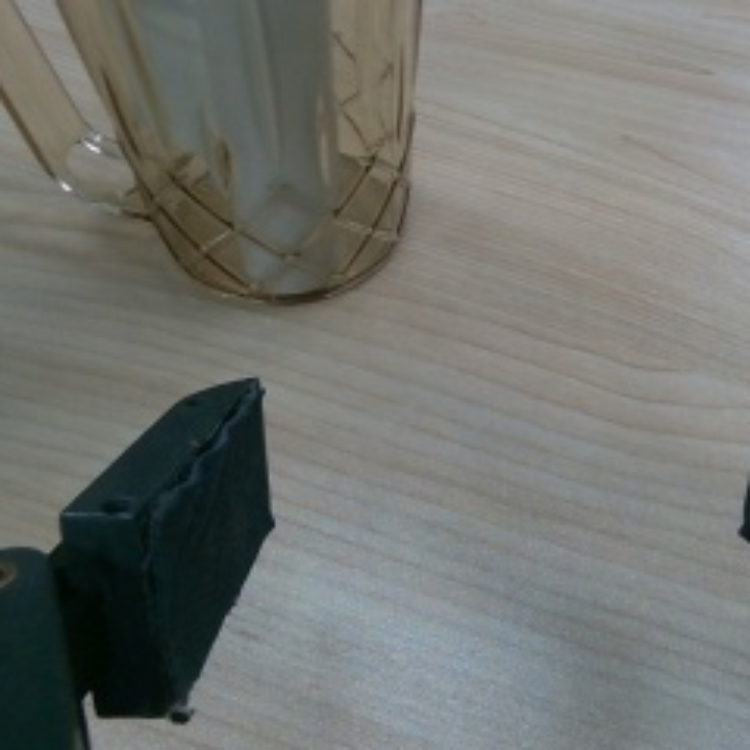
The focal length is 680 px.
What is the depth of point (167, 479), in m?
0.069
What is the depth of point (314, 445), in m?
0.156
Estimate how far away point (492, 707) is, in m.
0.125
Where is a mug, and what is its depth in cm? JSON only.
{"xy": [254, 89], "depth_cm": 13.6}
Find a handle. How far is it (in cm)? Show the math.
Pixel: (60, 135)
Endpoints: (18, 123), (64, 90)
Apparent size = √((64 - 18)² + (123 - 90)²) = 57 px
Actual size ≈ 1.4 cm
Depth = focal length × actual size / apparent size = 680 × 1.4 / 57 = 16.7 cm
